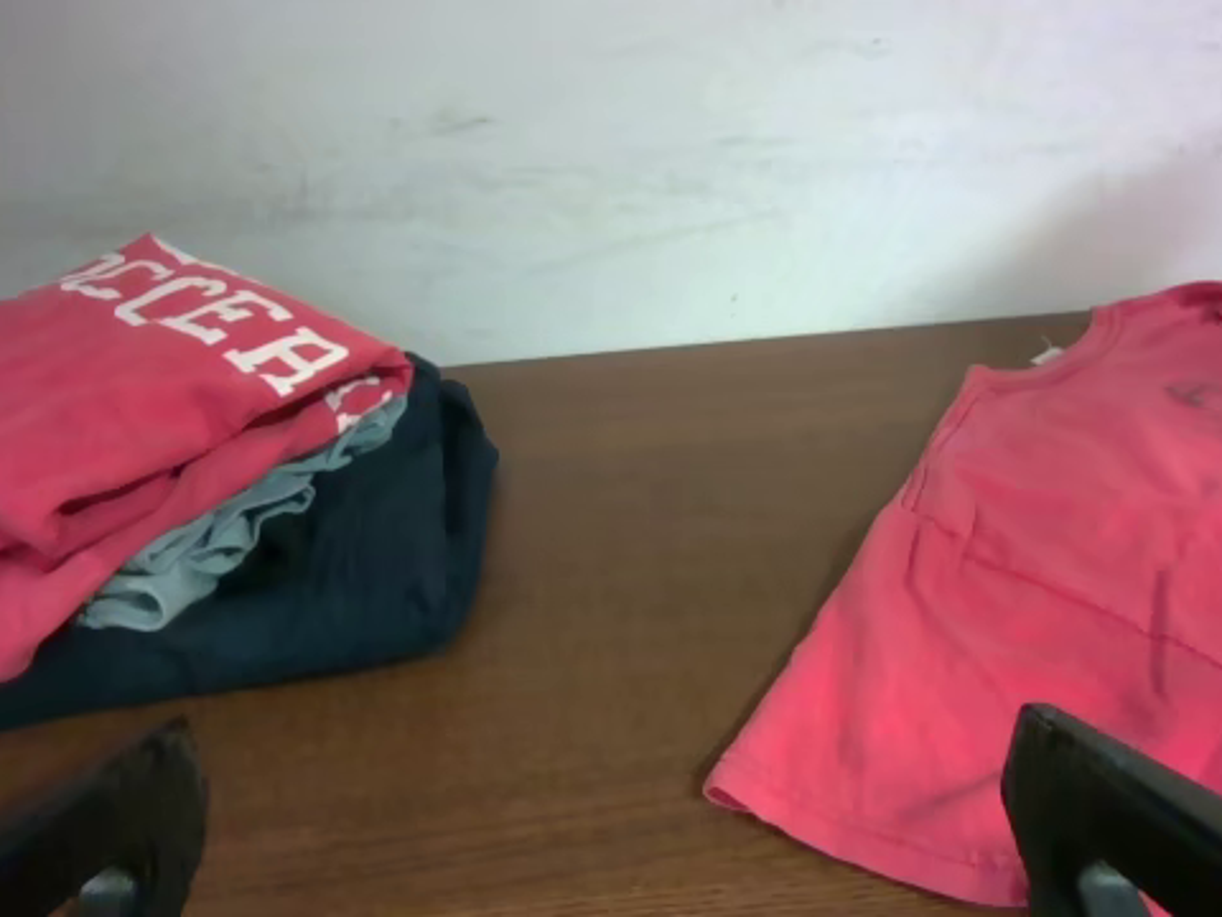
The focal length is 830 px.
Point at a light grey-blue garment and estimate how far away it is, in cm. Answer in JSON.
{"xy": [164, 582], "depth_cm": 31.5}
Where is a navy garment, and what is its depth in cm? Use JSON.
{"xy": [344, 599], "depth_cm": 33.5}
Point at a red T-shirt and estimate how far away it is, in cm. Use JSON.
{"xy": [1136, 564], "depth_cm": 37.5}
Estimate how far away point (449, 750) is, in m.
0.310
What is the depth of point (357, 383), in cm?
41.0
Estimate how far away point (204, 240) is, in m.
0.569
